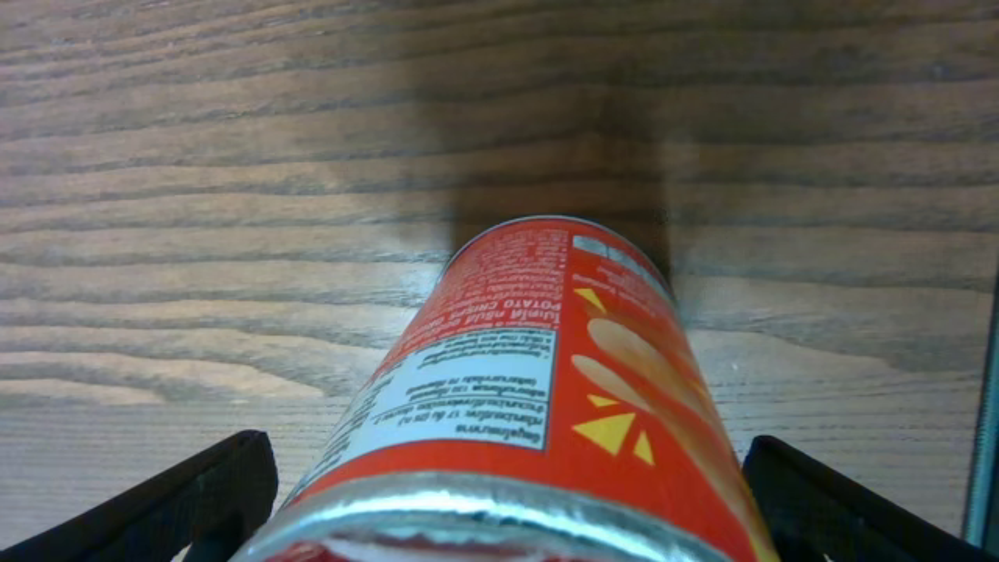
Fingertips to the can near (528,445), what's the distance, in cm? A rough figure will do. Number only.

4

